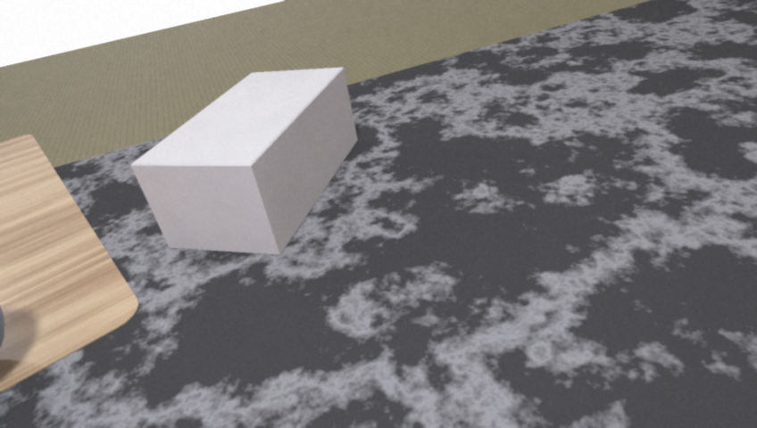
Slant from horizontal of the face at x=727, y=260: 0°
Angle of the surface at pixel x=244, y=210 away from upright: 0°
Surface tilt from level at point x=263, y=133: 0°
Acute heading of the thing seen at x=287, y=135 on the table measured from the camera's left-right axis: 74°
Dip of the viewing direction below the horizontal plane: 33°
